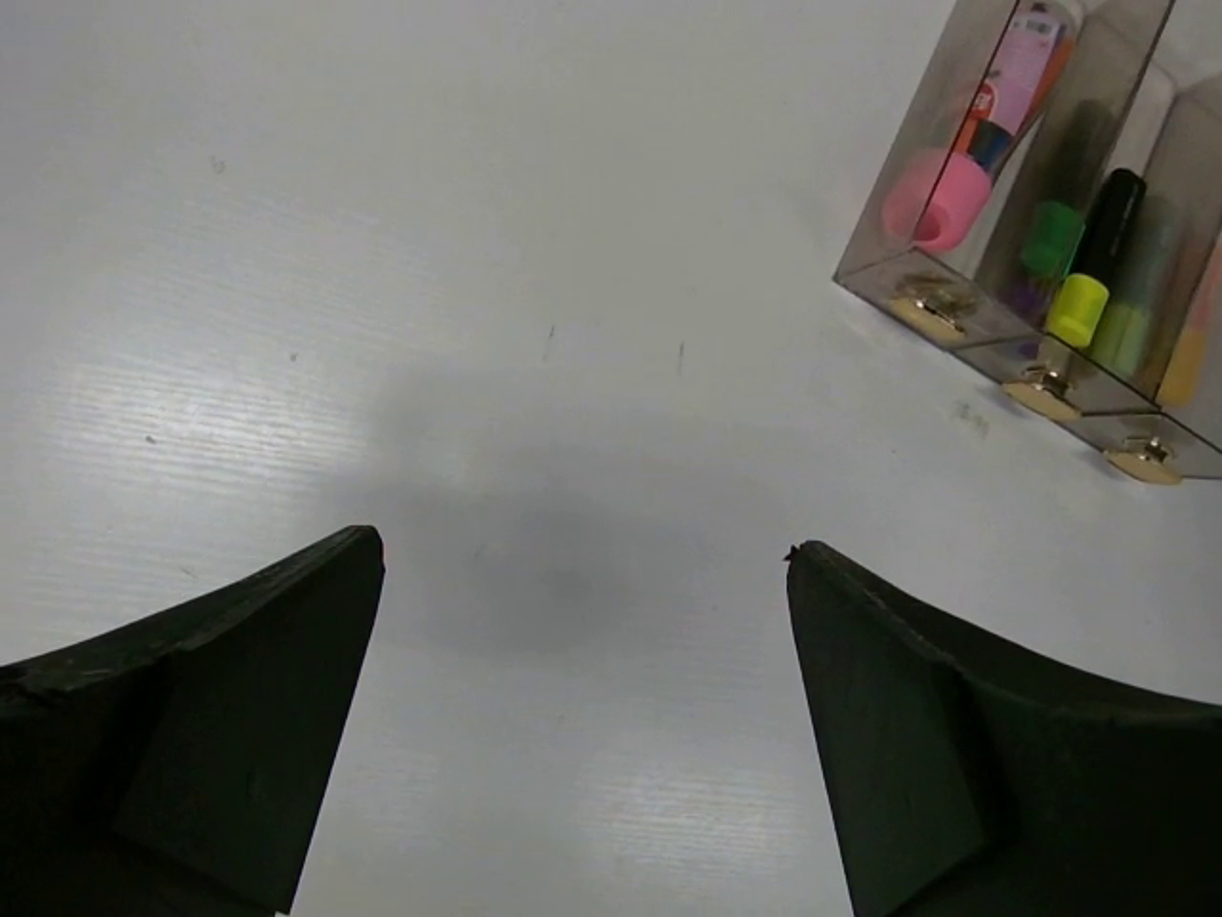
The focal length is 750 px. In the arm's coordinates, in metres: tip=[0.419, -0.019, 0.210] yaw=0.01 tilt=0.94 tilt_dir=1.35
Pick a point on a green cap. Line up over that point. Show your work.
Green cap: pixel (1058, 224)
Where the gripper would land: (470, 510)
Offset right in the picture ≈ 0.293 m
Offset up in the picture ≈ 0.147 m
Picture right, in the arm's axes = (cos(yaw), sin(yaw)) = (cos(0.01), sin(0.01)) = (1.000, 0.010)
Picture up, in the arm's axes = (-sin(yaw), cos(yaw)) = (-0.010, 1.000)
Move = offset right × picture right + offset up × picture up = 0.293 × (1.000, 0.010) + 0.147 × (-0.010, 1.000) = (0.292, 0.150) m
Goal = tip + move = (0.419, -0.019) + (0.292, 0.150) = (0.711, 0.131) m
Length of the move = √(0.292² + 0.150²) = 0.328 m
Already lined up (within 0.02 m)? 0.328 ≥ 0.02, so no
